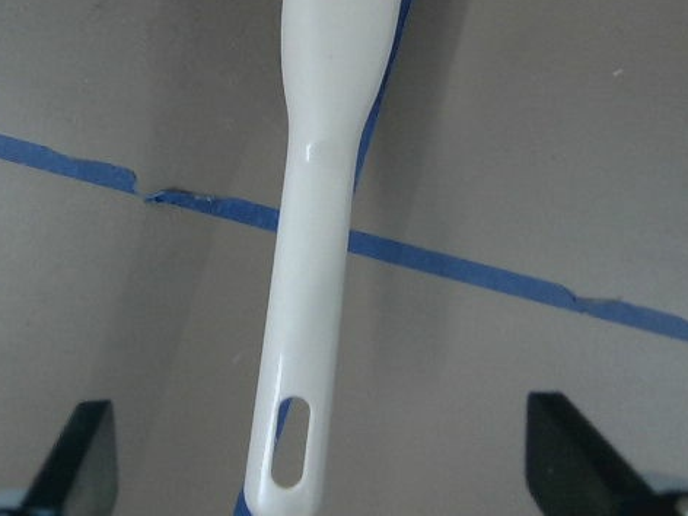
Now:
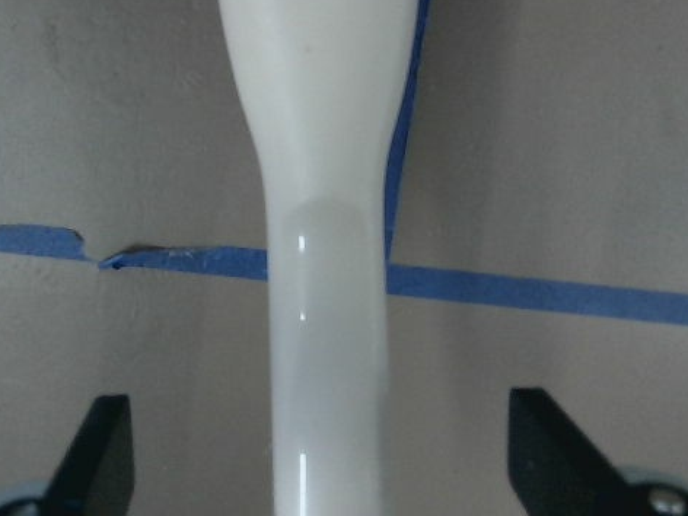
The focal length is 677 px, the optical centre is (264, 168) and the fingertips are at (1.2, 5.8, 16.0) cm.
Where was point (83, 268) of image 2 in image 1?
[132, 199]
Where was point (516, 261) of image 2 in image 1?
[429, 238]
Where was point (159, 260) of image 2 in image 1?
[187, 201]
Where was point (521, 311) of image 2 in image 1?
[427, 274]
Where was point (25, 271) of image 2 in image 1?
[90, 195]
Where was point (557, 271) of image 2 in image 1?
[455, 249]
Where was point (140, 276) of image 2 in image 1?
[171, 211]
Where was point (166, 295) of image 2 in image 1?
[187, 228]
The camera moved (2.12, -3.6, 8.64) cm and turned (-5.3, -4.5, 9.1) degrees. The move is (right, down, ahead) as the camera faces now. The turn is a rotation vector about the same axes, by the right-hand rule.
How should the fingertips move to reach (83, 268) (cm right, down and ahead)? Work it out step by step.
Same point in image 1: (132, 199)
Lens distortion: small
Without the rotation = (132, 199) rotated by (5.3, 4.5, -9.1) degrees = (188, 153)
Shift in y = 153 - 268 = -115 px
Pixels from centre = 153 - 168 = -15 px
Depth = (focal length * move down - pixels from centre * move ahead) / shift = (677 * (-3.6) - (-15) * 8.64) / (-115) = (-2437.2 - (-129.6)) / (-115) = -2307.6 / (-115) = 20.1 cm
Right of the camera = (x - centre x) * depth / focal length = (83 - 264) * 20.1 / 677 = -5.4 cm
Down from the camera = (y - centre y) * depth / focal length = (268 - 168) * 20.1 / 677 = 3.0 cm
From the fingertips = (right, down, depth) - fingertips = (-5.4, 3.0, 20.1) - (1.2, 5.8, 16.0) = (-6.6, -2.8, 4.1) cm
Between the fingers? no
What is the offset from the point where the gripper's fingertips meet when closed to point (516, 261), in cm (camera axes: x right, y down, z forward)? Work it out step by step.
Same point in image 1: (429, 238)
Lens distortion: small
Without the rotation = (429, 238) rotated by (5.3, 4.5, -9.1) degrees = (490, 145)
Shift in y = 145 - 261 = -116 px
Pixels from centre = 145 - 168 = -23 px
Depth = (focal length * move down - pixels from centre * move ahead) / shift = (677 * (-3.6) - (-23) * 8.64) / (-116) = (-2437.2 - (-198.72)) / (-116) = -2238.48 / (-116) = 19.3 cm
Right of the camera = (x - centre x) * depth / focal length = (516 - 264) * 19.3 / 677 = 7.2 cm
Down from the camera = (y - centre y) * depth / focal length = (261 - 168) * 19.3 / 677 = 2.7 cm
From the fingertips = (right, down, depth) - fingertips = (7.2, 2.7, 19.3) - (1.2, 5.8, 16.0) = (6.0, -3.1, 3.3) cm
Between the fingers? no
